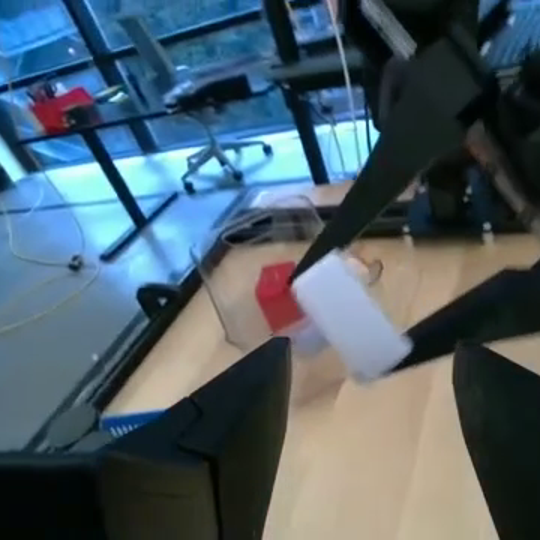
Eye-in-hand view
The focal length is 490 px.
fingertips to the white block, forward component along the tool axis only (cm)? Round it. Return JSON.
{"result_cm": 3}
